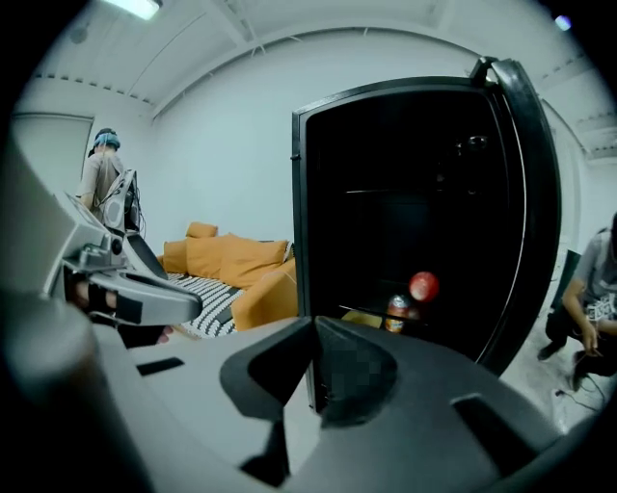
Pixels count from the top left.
Measure how far the point at (x=271, y=330) and the point at (x=204, y=150) are from each other.
(A) 172.9 centimetres
(B) 104.0 centimetres
A
Between the point at (x=230, y=329) and the point at (x=205, y=275), how far is it?
(A) 114.7 centimetres
(B) 178.4 centimetres
(C) 73.7 centimetres
C
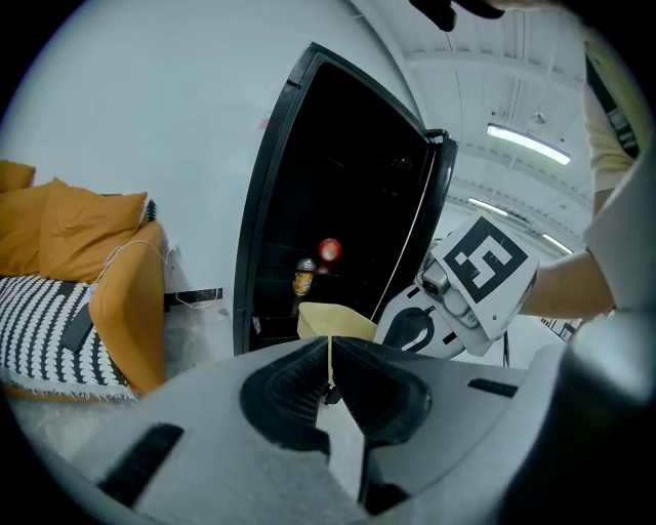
Measure how far the point at (x=433, y=306) and the container at (x=333, y=321) are from each other.
(A) 19.1 centimetres
(B) 44.1 centimetres
(C) 29.0 centimetres
(D) 12.5 centimetres
A
Between the point at (x=350, y=322) and the point at (x=268, y=243), how far is it?
(A) 38.8 centimetres
(B) 157.4 centimetres
(C) 19.3 centimetres
(D) 78.2 centimetres
A
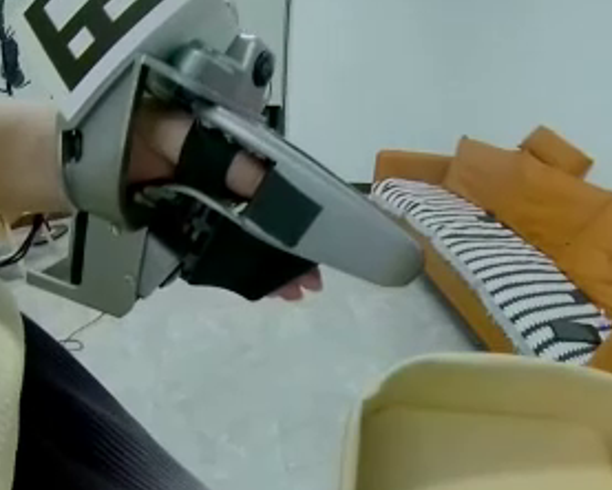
Measure how far the point at (x=568, y=131) and the point at (x=427, y=314) are from each other.
(A) 61.6 centimetres
(B) 356.1 centimetres
(C) 198.5 centimetres
(D) 110.6 centimetres
D
Between the point at (x=210, y=455) and the point at (x=268, y=416), how far is it?
(A) 21.1 centimetres
(B) 13.2 centimetres
A
